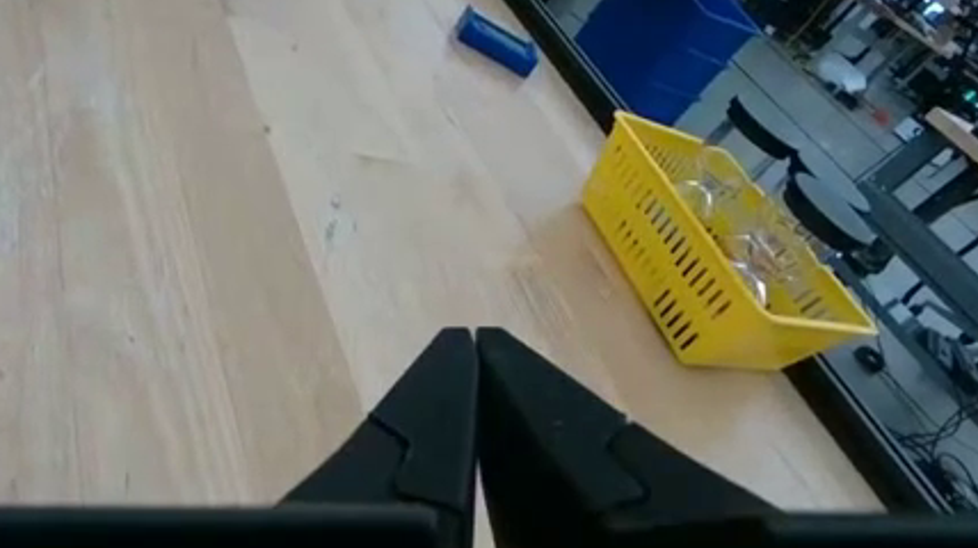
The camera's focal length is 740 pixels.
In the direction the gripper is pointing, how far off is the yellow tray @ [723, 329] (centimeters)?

Approximately 22.4cm.

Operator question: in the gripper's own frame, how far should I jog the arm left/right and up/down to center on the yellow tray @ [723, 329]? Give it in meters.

The in-plane displacement from the gripper axis to the yellow tray @ [723, 329] amounts to 0.145m right and 0.119m down.

